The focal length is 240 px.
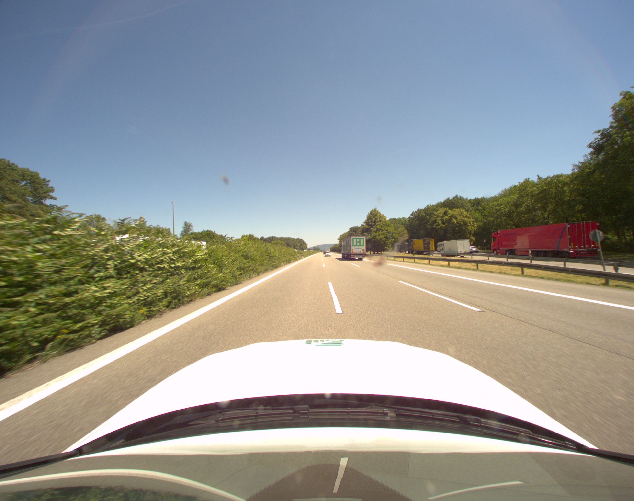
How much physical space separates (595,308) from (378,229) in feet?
241

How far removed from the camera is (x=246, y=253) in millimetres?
14655

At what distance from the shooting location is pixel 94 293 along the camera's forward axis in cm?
443

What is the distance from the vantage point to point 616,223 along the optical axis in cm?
2841

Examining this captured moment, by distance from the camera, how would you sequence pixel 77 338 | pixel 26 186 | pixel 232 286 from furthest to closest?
pixel 26 186 > pixel 232 286 > pixel 77 338

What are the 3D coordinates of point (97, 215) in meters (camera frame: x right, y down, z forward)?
(-6.21, -0.91, 6.58)

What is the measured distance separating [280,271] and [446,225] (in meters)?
72.0

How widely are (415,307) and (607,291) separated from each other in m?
7.55

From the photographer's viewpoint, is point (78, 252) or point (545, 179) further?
point (545, 179)

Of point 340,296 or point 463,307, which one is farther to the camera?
point 340,296

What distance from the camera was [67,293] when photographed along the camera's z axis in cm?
388

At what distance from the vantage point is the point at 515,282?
10.8m

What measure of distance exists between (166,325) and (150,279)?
185cm

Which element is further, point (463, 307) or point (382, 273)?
point (382, 273)

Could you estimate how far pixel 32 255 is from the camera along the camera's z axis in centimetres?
344

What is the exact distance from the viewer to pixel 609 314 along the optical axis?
17.8 feet

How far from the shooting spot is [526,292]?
324 inches

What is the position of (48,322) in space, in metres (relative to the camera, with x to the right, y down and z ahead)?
(-4.20, 1.11, 3.65)

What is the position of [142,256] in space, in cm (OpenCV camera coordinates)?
(-480, 20, 636)

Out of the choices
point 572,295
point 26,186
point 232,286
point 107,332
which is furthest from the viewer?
point 26,186

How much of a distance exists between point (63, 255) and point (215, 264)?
567 centimetres

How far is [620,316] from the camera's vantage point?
17.0ft

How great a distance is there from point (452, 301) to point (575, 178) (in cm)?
3981
